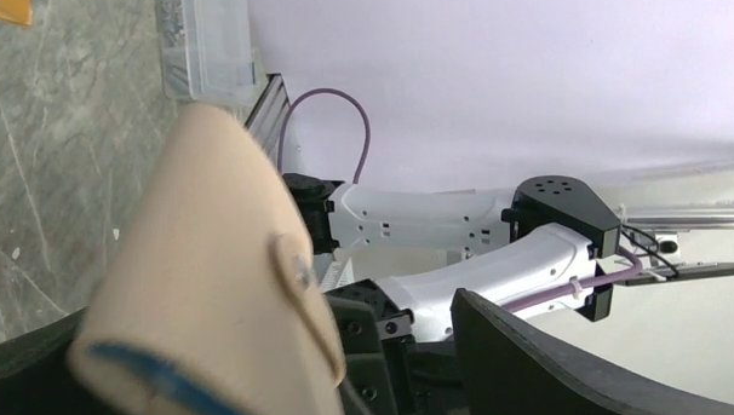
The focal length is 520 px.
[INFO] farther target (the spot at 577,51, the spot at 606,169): the spot at 606,169
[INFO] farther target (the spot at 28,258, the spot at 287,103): the spot at 287,103
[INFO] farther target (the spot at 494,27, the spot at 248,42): the spot at 494,27
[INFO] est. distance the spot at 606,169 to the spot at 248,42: 26 in
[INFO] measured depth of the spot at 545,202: 18 in
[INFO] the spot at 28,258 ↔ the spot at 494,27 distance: 26 in
